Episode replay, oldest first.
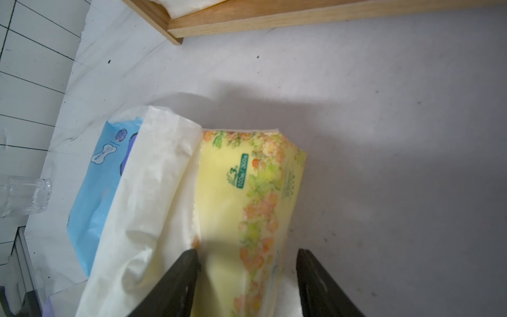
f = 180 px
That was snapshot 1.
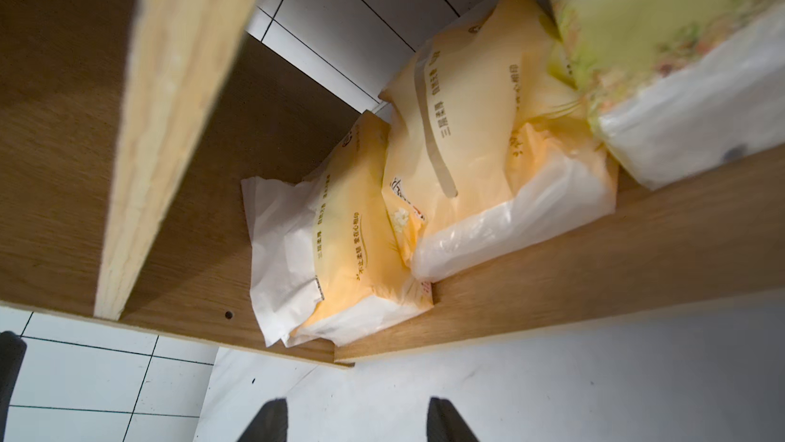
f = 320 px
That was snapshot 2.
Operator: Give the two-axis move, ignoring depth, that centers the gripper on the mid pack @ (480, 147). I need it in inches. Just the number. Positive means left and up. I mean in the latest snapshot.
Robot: (-1.8, 2.4)
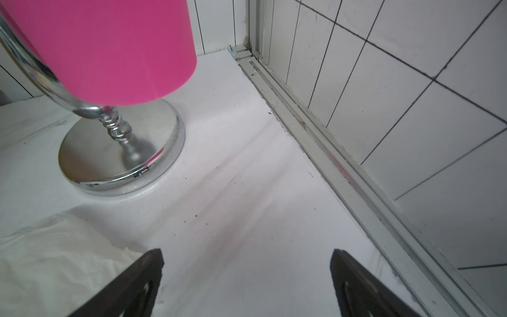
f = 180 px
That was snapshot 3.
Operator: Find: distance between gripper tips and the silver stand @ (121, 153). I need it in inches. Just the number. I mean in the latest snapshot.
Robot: 7.9
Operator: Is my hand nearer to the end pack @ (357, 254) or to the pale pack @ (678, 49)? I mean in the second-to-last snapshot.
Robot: end pack
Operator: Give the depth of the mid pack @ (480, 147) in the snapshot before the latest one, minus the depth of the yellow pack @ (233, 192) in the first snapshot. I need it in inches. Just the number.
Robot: 1.7
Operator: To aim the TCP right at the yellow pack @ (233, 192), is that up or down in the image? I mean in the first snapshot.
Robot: up
